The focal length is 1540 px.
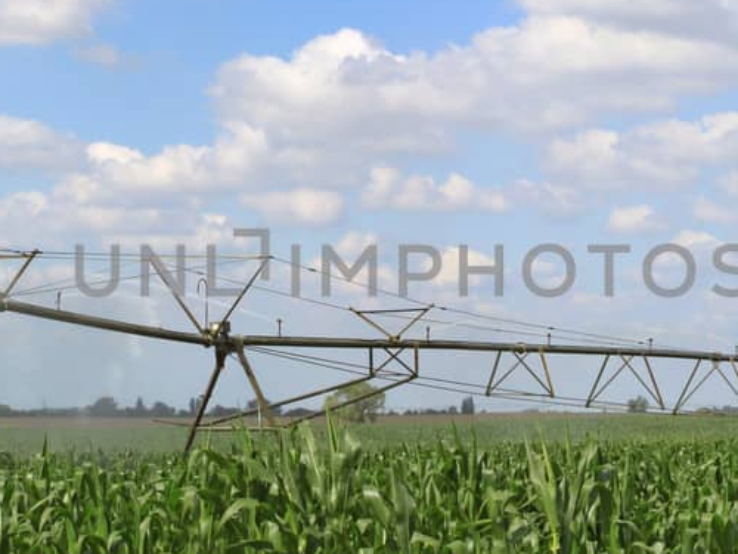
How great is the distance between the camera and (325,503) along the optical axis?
8.07 meters

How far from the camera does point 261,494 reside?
8.40 metres

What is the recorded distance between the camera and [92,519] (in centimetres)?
859

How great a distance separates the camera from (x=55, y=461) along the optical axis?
12.5 meters

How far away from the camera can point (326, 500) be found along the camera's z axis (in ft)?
26.4

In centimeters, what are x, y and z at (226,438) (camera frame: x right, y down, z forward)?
(-204, 232, 2224)

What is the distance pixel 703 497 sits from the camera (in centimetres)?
1069

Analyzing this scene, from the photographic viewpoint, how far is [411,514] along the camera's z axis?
7.83m

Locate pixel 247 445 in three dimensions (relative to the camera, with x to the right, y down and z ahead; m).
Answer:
(-0.68, 0.95, 8.69)

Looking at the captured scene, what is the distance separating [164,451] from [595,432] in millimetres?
10867

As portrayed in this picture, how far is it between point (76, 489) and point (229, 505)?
4.79 ft

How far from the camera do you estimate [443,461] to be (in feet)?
34.8

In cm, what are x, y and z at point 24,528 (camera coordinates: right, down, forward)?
(-189, 138, 852)

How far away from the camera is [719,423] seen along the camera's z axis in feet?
157
